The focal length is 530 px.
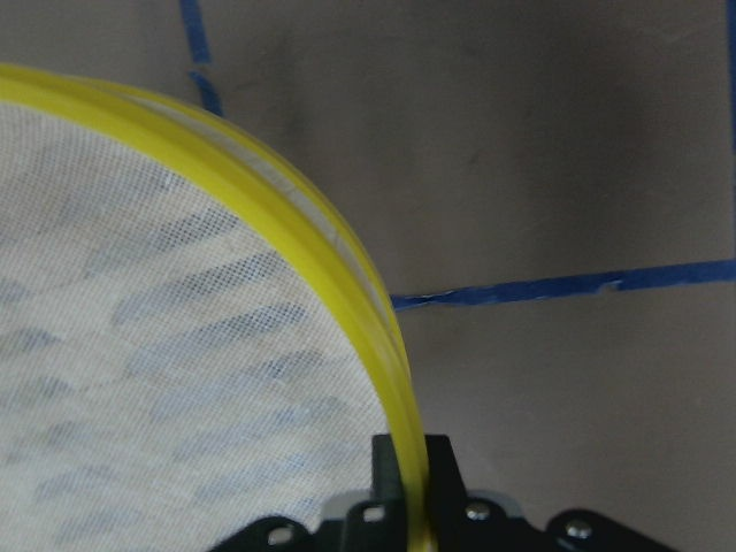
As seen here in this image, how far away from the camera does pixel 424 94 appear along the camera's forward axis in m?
0.242

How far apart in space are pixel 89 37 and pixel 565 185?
0.245m

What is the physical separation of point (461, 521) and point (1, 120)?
0.478 feet

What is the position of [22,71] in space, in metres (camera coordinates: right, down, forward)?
(-0.070, -0.041, 0.107)

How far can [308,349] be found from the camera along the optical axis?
0.497 ft

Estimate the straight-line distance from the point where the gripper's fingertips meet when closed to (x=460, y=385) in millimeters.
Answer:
120

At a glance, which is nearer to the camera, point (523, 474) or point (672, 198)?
point (672, 198)

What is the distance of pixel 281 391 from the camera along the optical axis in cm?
15.6

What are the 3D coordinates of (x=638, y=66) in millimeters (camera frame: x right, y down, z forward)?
(112, -88, 223)

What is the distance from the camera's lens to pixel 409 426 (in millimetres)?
121

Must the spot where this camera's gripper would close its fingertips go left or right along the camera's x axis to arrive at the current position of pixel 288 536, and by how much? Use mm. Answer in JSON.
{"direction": "left", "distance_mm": 28}

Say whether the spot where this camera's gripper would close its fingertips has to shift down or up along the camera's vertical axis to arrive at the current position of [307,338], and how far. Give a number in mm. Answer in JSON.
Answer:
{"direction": "up", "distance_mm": 40}

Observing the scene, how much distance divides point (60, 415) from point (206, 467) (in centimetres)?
4.5

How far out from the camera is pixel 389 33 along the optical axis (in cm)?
23.9

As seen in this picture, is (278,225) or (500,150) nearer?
(278,225)

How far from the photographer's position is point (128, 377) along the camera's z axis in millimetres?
154

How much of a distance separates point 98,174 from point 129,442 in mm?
79

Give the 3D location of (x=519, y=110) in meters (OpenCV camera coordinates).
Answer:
(0.066, -0.073, 0.236)

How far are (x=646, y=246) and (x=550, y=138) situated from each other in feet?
0.215

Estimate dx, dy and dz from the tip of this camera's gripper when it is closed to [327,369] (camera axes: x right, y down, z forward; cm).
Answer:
(-2.4, -3.1, -0.7)

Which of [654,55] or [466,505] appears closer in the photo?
[466,505]

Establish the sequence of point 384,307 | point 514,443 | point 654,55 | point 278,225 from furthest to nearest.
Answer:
point 514,443
point 654,55
point 384,307
point 278,225

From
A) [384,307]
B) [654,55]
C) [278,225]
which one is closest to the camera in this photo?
[278,225]

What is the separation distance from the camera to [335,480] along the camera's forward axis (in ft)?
0.525

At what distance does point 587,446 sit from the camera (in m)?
0.271

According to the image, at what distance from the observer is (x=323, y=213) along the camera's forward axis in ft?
0.451

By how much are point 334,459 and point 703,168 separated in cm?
19.6
